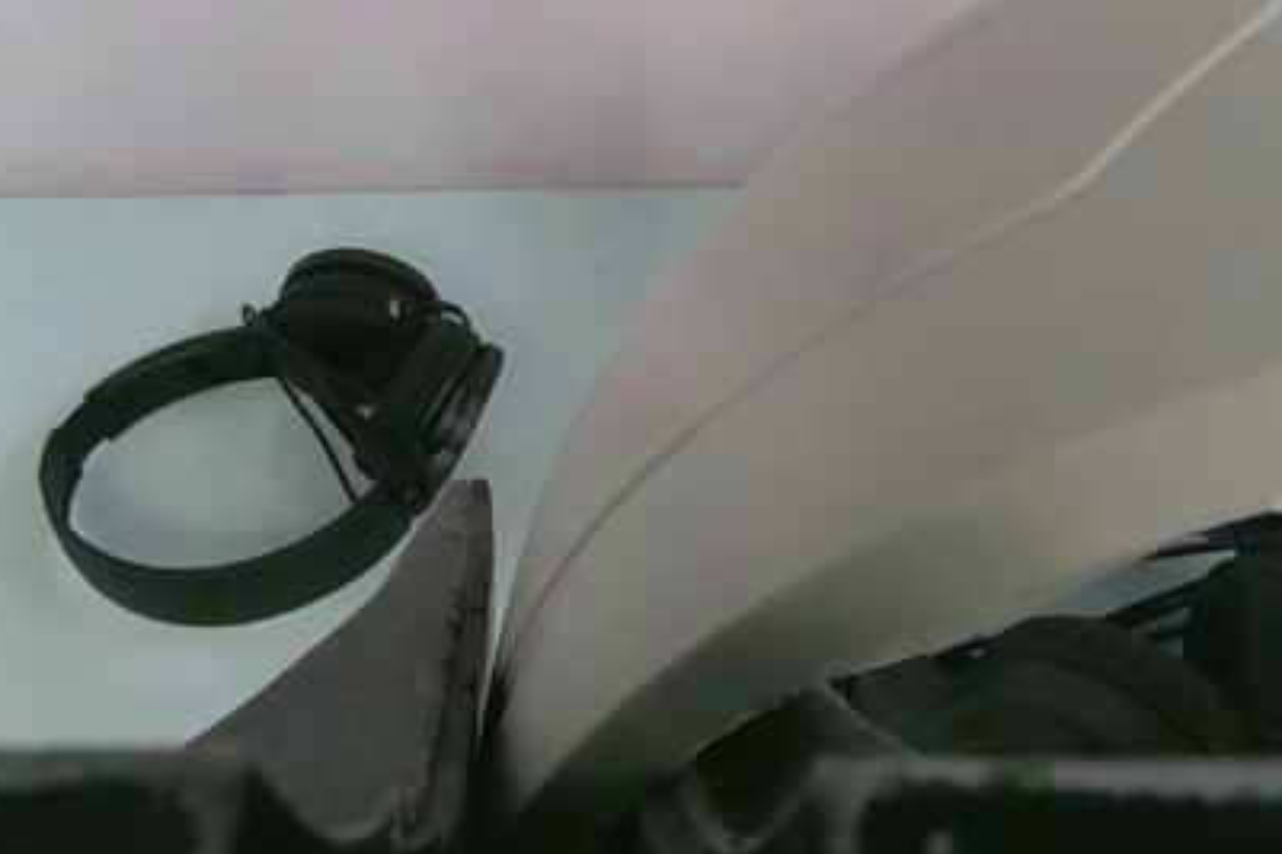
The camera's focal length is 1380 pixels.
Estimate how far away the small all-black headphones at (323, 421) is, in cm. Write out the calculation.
True size: about 16.5 cm
Edge pixels: (77, 568), (473, 333)
Apparent size = sqrt((473 - 77)^2 + (568 - 333)^2) = 460 px
Depth = focal length * true size / apparent size = 1380 * 16.5 / 460 = 49.5 cm
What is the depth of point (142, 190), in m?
0.673
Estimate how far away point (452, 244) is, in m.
0.643
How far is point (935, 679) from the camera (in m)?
0.426
